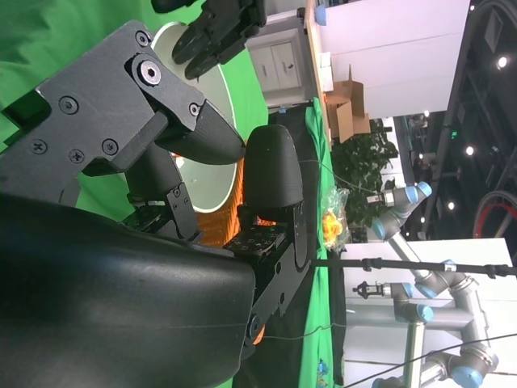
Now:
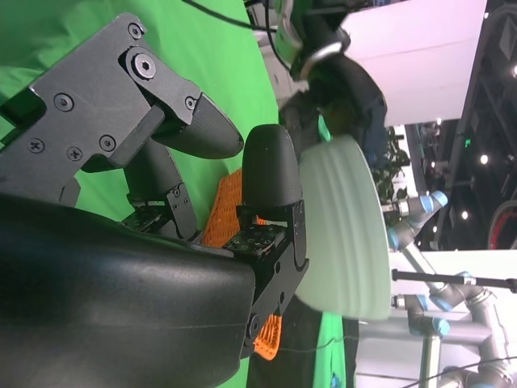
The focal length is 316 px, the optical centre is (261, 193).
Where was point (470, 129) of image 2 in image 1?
[457, 121]
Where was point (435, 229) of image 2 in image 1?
[422, 219]
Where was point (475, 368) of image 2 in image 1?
[457, 350]
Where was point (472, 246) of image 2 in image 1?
[458, 235]
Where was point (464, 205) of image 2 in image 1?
[450, 196]
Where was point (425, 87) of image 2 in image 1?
[411, 80]
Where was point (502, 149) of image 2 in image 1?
[487, 141]
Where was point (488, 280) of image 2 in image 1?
[467, 267]
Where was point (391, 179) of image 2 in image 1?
[379, 171]
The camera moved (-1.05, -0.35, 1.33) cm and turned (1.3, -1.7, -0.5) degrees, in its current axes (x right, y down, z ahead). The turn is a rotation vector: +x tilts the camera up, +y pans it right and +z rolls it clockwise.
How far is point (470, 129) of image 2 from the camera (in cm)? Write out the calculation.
Match in image 1: (457, 121)
Lens distortion: small
Corrected for the turn = (457, 121) rotated by (-1.3, 1.7, 0.5) degrees = (470, 129)
Shift in x = 470 - 470 = 0 px, too small to triangulate
Depth ≈ 540.4 cm
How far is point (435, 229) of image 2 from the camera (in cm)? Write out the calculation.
Match in image 1: (422, 219)
Lens distortion: small
Corrected for the turn = (422, 219) rotated by (-1.3, 1.7, 0.5) degrees = (434, 228)
Shift in x = 434 - 435 = -1 px, too small to triangulate
Depth ≈ 579.1 cm
